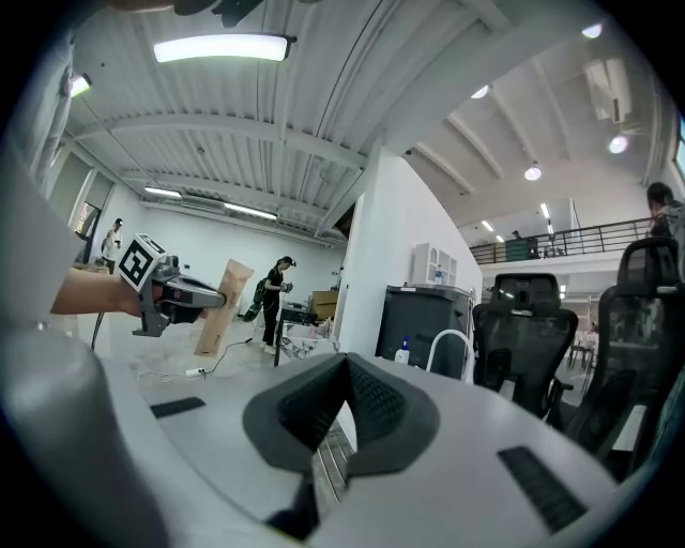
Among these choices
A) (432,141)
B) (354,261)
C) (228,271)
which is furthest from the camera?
(432,141)

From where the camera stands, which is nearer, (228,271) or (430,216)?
(228,271)

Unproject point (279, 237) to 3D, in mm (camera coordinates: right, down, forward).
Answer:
(-1790, -1041, 4171)

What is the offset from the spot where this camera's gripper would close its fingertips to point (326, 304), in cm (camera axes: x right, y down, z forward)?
(-27.2, 39.9, 231.9)

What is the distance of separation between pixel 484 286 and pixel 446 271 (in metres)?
3.208

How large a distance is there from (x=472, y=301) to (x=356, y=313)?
2.805 feet

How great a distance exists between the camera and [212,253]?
3.498 metres

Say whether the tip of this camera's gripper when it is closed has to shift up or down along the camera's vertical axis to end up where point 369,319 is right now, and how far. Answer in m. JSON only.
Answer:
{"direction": "down", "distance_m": 0.280}

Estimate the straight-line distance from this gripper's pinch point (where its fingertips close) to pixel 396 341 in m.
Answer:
1.135

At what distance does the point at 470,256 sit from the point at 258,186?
4809 millimetres

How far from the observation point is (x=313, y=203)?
312.7 centimetres

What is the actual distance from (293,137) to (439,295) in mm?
2107

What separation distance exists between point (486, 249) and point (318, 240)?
18.296ft

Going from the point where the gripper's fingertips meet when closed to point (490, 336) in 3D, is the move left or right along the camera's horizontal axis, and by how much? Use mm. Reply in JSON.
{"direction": "right", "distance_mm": 764}

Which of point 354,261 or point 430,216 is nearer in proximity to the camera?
point 354,261

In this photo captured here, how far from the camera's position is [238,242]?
3.765 metres

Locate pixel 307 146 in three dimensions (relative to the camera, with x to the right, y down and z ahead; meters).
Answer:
(-0.421, -1.448, 1.500)

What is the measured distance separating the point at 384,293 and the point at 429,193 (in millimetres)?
2766

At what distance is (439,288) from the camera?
90.6 centimetres

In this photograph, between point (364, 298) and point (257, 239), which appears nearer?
point (364, 298)

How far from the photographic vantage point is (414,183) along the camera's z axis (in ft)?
8.626

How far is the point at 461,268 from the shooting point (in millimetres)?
2916

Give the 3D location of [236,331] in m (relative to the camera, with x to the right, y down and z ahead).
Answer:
(-2.282, 1.177, 2.891)

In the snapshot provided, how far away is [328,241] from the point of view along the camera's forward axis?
169.89 inches

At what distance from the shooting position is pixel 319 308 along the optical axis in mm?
2362

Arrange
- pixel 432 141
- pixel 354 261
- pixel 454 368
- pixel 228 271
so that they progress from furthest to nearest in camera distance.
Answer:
pixel 432 141
pixel 354 261
pixel 454 368
pixel 228 271

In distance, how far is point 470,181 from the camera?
4.236 m
